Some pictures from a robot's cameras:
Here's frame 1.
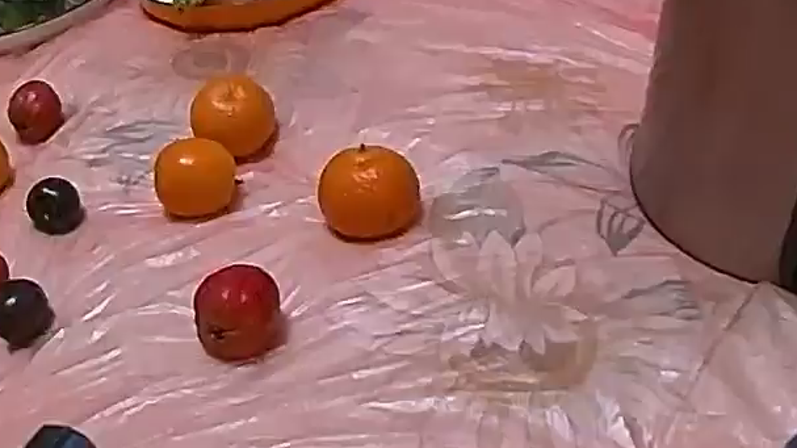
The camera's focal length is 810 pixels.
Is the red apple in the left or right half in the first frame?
left
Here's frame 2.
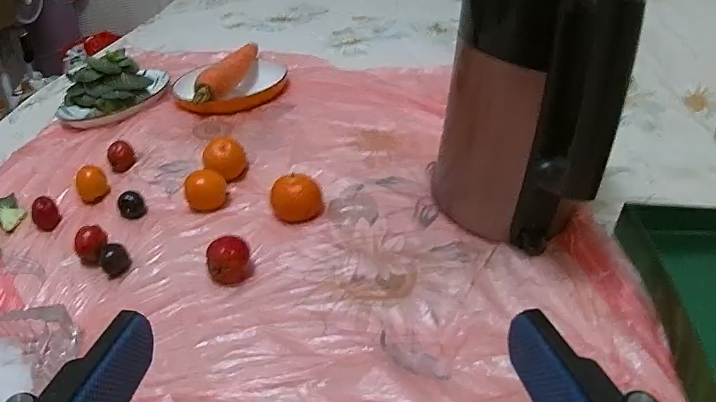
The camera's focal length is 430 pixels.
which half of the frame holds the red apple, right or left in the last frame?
left
